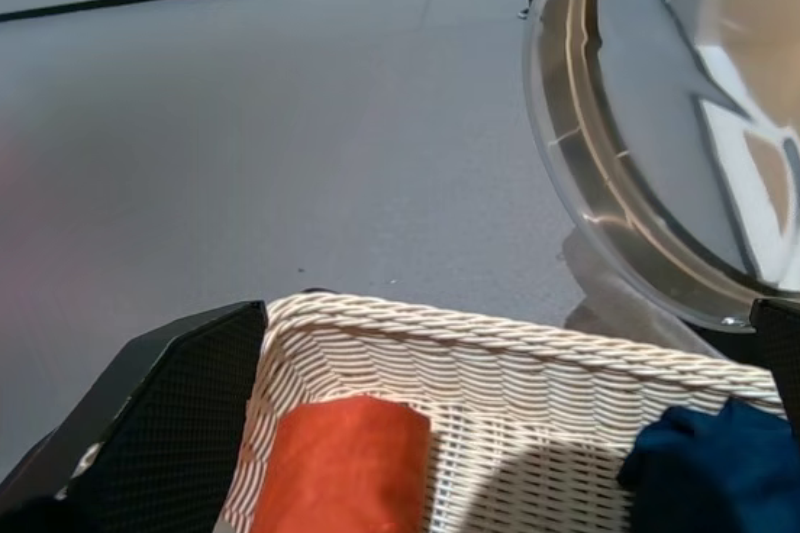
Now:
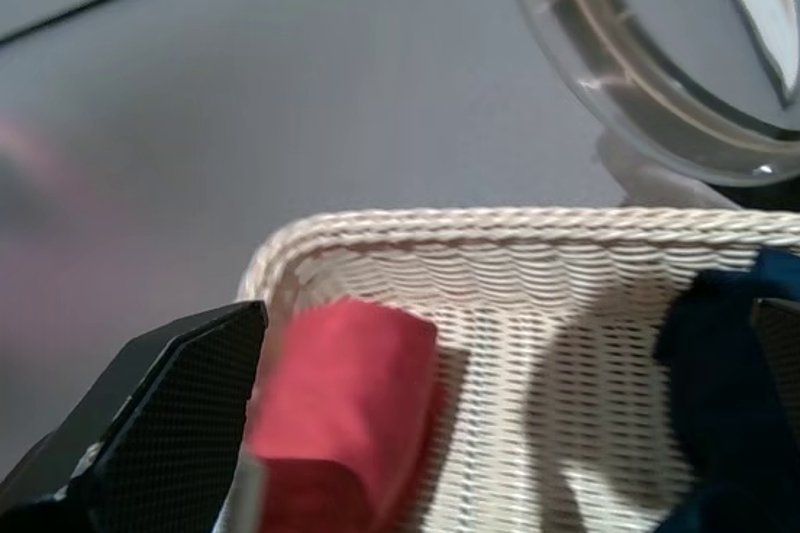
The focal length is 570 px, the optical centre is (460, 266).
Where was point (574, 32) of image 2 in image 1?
[577, 160]
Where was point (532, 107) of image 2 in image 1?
[507, 197]
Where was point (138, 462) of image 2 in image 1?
on the gripper
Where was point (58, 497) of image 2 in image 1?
on the gripper
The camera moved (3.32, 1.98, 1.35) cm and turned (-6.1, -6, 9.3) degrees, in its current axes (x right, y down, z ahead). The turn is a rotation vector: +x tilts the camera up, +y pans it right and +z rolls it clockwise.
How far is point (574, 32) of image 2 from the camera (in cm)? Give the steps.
In image 1: (577, 160)
Lens distortion: small
With the camera's turn undone = (577, 160) rotated by (6.1, 6, -9.3) degrees = (620, 68)
Shift in x = 620 - 574 = 46 px
Pixels from centre = 620 - 460 = 160 px
Depth = (focal length * move right - pixels from centre * move ahead) / shift = (570 * 3.32 - 160 * 1.35) / 46 = (1892.4 - 216) / 46 = 1676.4 / 46 = 36.4 cm
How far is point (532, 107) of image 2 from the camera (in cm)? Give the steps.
In image 1: (507, 197)
Lens distortion: small
With the camera's turn undone = (507, 197) rotated by (6.1, 6, -9.3) degrees = (552, 121)
Shift in x = 552 - 532 = 20 px
Pixels from centre = 552 - 460 = 92 px
Depth = (focal length * move right - pixels from centre * move ahead) / shift = (570 * 3.32 - 92 * 1.35) / 20 = (1892.4 - 124.2) / 20 = 1768.2 / 20 = 88.4 cm
